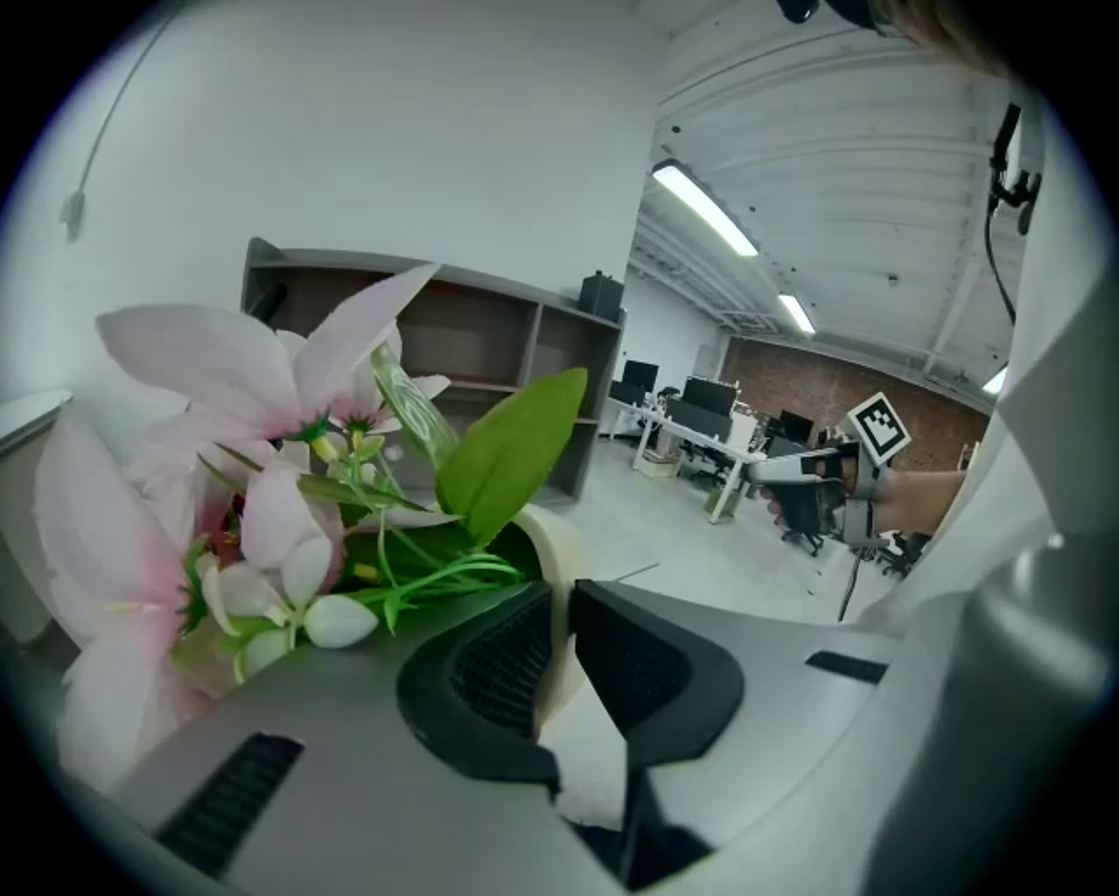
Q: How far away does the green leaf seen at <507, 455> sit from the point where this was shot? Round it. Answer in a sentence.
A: The estimated depth of the green leaf seen at <507, 455> from the camera is 10 cm.
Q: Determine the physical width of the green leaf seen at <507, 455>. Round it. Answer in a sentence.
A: The real width of the green leaf seen at <507, 455> is roughly 3 cm.
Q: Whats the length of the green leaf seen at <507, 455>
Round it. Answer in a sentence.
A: Along its longest axis, the green leaf seen at <507, 455> measures 8 cm.
